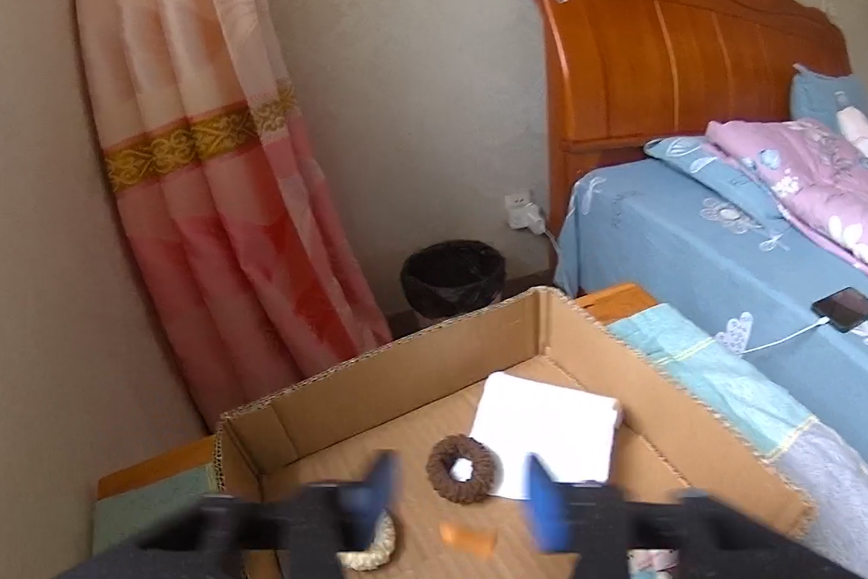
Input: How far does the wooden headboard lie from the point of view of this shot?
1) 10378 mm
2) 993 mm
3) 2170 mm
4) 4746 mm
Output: 2) 993 mm
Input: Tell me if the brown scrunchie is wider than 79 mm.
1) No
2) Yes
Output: 1) No
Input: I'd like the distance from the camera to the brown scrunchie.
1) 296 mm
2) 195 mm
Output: 1) 296 mm
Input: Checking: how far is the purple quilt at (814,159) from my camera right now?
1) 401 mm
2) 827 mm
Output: 2) 827 mm
